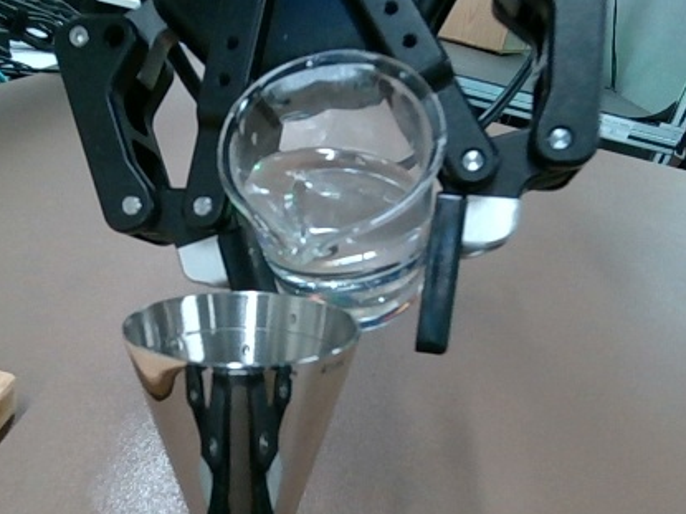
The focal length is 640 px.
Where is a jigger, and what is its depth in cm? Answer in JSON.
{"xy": [240, 371], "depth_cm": 11.1}
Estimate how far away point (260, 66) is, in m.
0.174
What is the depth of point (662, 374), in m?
0.428
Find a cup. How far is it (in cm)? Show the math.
Position in the image: (333, 141)
Endpoints: (221, 164), (432, 201)
Span in pixels = √((432 − 221)² + (201 − 164)²) = 214 px
Real span ≈ 5.4 cm
Depth = focal length × real span ÷ span in pixels = 640 × 5.4 ÷ 214 = 16.1 cm
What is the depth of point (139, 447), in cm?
27.0
